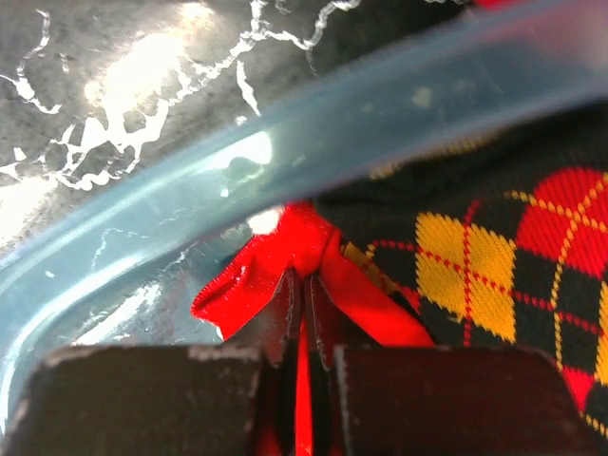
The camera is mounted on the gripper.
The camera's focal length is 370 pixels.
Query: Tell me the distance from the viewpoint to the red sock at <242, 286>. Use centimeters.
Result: approx. 14.2 cm
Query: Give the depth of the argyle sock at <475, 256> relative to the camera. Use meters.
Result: approx. 0.121 m
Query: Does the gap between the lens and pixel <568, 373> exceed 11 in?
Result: no
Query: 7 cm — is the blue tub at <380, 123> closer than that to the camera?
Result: no
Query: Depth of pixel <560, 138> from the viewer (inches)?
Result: approx. 4.4 in
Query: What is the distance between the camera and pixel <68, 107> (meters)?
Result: approx. 0.133 m
